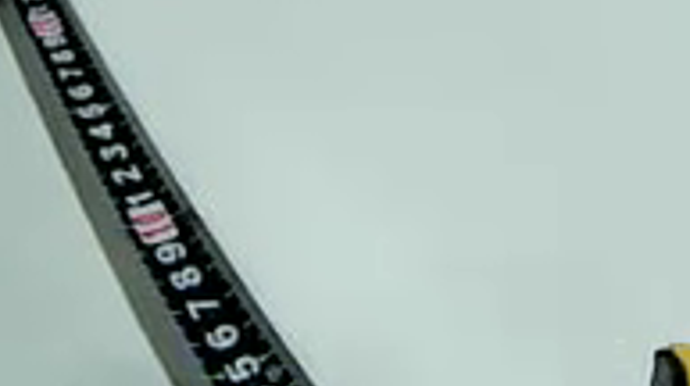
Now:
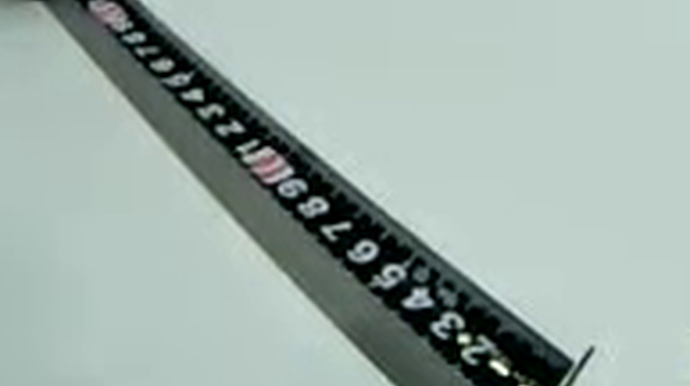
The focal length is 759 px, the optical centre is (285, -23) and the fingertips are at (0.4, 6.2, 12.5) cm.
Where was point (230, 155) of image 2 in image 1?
[117, 207]
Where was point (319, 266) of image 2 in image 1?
[174, 345]
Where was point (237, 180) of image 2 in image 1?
[118, 235]
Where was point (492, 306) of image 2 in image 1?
out of view
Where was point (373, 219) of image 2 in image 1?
[241, 304]
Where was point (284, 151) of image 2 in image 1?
[173, 209]
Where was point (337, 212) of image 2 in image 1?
[208, 288]
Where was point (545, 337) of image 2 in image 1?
out of view
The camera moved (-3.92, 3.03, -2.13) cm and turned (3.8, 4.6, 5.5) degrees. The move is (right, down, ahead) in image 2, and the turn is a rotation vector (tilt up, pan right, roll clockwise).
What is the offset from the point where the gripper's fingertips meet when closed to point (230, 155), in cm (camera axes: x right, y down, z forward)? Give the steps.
Same point in image 1: (117, 207)
Lens distortion: significant, but it mostly cancels in the depth
Corrected for the turn = (117, 207) rotated by (-3.8, -4.6, -5.5) degrees = (74, 287)
Shift in x = 74 - 230 = -156 px
Pixels from centre = 74 - 285 = -211 px
Depth = (focal length × move right - pixels from centre × move ahead) / shift = (759 × (-3.92) - (-211) × (-2.13)) / (-156) = (-2975.28 - 449.43) / (-156) = -3424.71 / (-156) = 22.0 cm
Right of the camera = (x - centre x) × depth / focal length = (230 - 285) × 22.0 / 759 = -1.6 cm
Down from the camera = (y - centre y) × depth / focal length = (155 - (-23)) × 22.0 / 759 = 5.2 cm
From the fingertips = (right, down, depth) - fingertips = (-1.6, 5.2, 22.0) - (0.4, 6.2, 12.5) = (-2.0, -1.0, 9.5) cm
Between the fingers? no
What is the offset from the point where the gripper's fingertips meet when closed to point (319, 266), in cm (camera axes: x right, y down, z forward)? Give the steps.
Same point in image 1: (174, 345)
Lens distortion: significant, but it mostly cancels in the depth
Corrected for the turn = (174, 345) rotated by (-3.8, -4.6, -5.5) degrees = (146, 427)
Shift in x = 146 - 319 = -173 px
Pixels from centre = 146 - 285 = -139 px
Depth = (focal length × move right - pixels from centre × move ahead) / shift = (759 × (-3.92) - (-139) × (-2.13)) / (-173) = (-2975.28 - 296.07) / (-173) = -3271.35 / (-173) = 18.9 cm
Right of the camera ≈ 0.9 cm
Down from the camera ≈ 7.6 cm
From the fingertips = (right, down, depth) - fingertips = (0.9, 7.6, 18.9) - (0.4, 6.2, 12.5) = (0.5, 1.4, 6.4) cm
Between the fingers? no
